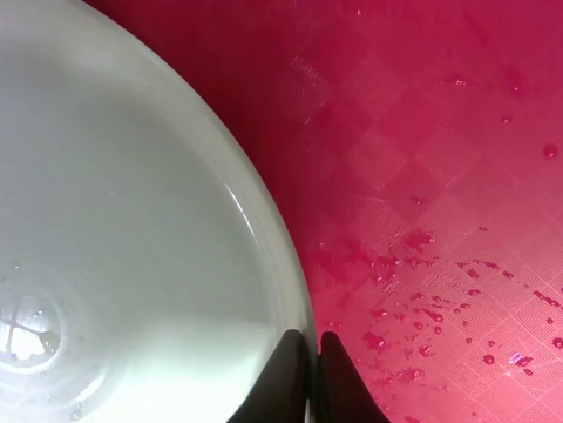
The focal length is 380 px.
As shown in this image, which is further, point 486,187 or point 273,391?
point 486,187

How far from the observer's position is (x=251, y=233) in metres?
0.104

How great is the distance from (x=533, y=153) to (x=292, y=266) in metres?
0.068

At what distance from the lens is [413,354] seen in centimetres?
10.6

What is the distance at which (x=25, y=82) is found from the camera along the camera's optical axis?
0.101 metres

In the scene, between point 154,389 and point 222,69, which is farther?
point 154,389

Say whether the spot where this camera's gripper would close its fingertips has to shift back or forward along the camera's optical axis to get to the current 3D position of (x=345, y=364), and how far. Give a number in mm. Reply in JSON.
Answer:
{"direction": "back", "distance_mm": 21}

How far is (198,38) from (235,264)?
5.9 cm

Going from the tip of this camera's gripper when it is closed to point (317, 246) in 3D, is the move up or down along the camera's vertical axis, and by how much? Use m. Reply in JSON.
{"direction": "up", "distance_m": 0.025}

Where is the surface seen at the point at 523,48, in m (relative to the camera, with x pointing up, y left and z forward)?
(0.038, -0.057, 0.084)

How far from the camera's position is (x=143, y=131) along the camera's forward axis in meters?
0.101

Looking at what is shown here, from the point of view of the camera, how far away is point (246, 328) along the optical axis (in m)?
0.109

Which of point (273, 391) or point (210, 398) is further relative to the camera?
point (210, 398)

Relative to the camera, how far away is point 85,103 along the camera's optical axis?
10.1 cm

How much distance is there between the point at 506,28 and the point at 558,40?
0.041ft

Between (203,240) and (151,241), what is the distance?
0.57 inches

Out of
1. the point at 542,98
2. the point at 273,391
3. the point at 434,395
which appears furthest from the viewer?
the point at 434,395

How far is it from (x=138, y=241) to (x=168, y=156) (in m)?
0.025

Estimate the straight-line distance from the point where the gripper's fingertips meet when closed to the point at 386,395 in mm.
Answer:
35

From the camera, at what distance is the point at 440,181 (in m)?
0.094

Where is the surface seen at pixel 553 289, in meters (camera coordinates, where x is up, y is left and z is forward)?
(-0.021, -0.072, 0.095)

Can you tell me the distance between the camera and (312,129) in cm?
9.6

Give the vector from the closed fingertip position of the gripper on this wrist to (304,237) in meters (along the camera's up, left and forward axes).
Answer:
(0.027, 0.001, 0.008)

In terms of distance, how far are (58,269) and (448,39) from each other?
120 mm

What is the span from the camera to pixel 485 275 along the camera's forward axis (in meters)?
0.097

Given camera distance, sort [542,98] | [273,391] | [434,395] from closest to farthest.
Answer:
[273,391], [542,98], [434,395]

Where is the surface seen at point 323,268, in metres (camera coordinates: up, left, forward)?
(-0.016, -0.012, 0.104)
